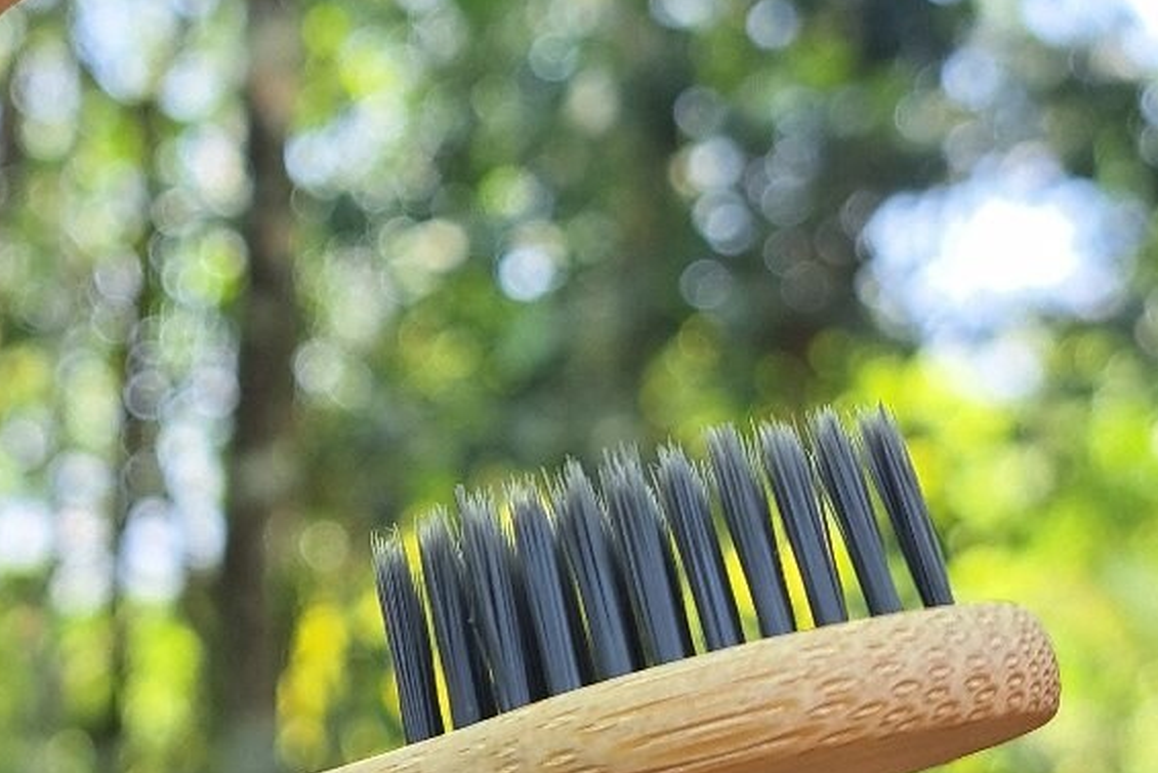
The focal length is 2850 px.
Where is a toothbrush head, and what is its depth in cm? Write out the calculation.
Pixel: (652, 564)
Edge pixels: (388, 634), (919, 493)
Apparent size = sqrt((919 - 388)**2 + (634 - 493)**2) = 549 px
Actual size ~ 2.9 cm
Depth = focal length * actual size / apparent size = 2850 * 2.9 / 549 = 15.1 cm
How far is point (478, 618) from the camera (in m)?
0.152
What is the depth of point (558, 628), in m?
0.148
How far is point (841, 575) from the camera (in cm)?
15.0
